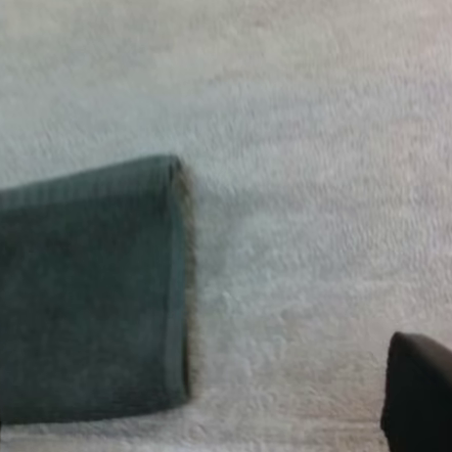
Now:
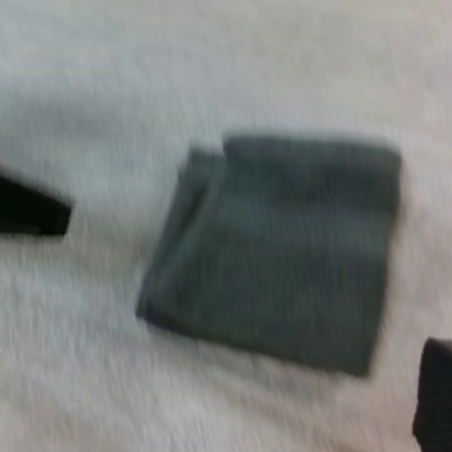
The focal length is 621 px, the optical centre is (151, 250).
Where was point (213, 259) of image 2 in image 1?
[100, 314]
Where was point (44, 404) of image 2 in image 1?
out of view
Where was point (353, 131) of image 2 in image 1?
[204, 111]
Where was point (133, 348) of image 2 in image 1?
out of view
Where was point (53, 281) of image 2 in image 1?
out of view
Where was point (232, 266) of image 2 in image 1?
[125, 313]
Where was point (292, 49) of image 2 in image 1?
[111, 53]
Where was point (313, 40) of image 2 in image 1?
[129, 36]
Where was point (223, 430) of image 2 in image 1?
out of view
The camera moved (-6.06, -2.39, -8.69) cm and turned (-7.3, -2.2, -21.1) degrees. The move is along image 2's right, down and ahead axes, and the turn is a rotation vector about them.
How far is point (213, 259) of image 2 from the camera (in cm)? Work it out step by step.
In image 1: (100, 314)
Lens distortion: small
With the camera's turn undone = (100, 314) rotated by (7.3, 2.2, 21.1) degrees = (118, 218)
Disparity in x = 118 - 213 = -95 px
Pixels from centre = 118 - 151 = -33 px
Depth = (focal length · move right - pixels from centre · move ahead) / disparity = (621 · (-6.06) - (-33) · (-8.69)) / (-95) = (-3763.26 - 286.77) / (-95) = -4050.03 / (-95) = 42.6 cm
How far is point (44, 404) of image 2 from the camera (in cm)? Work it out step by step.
In image 1: out of view, so can't triangulate
Estimated depth ≈ 42.5 cm
